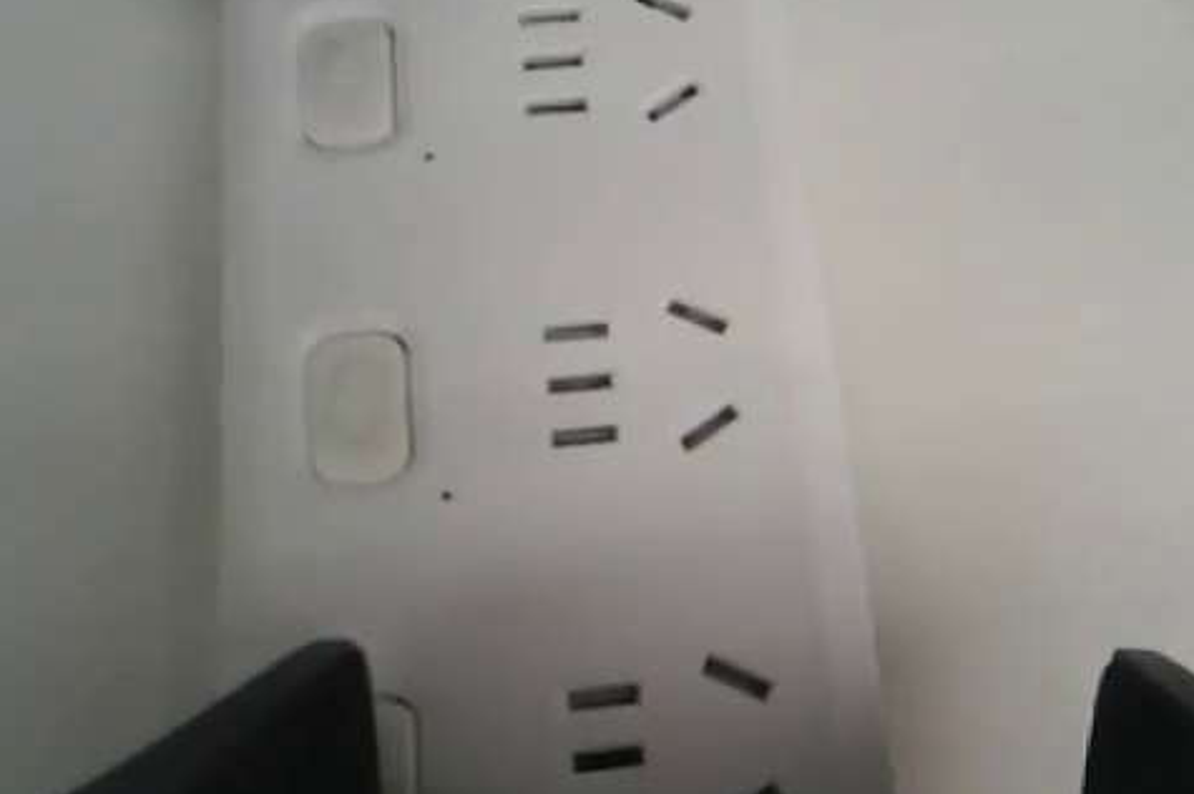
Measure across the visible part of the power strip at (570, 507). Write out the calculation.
True size: about 6.9 cm
Endpoints: (225, 556), (842, 469)
Apparent size = sqrt((842 - 225)^2 + (556 - 469)^2) = 623 px
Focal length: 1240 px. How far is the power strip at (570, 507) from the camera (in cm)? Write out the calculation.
Depth = focal length * true size / apparent size = 1240 * 6.9 / 623 = 13.7 cm
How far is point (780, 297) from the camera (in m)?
0.147
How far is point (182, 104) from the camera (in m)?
0.183
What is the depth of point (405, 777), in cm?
11.2
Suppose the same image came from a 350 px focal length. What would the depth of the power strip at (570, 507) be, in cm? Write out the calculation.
Depth = focal length * true size / apparent size = 350 * 6.9 / 623 = 3.9 cm
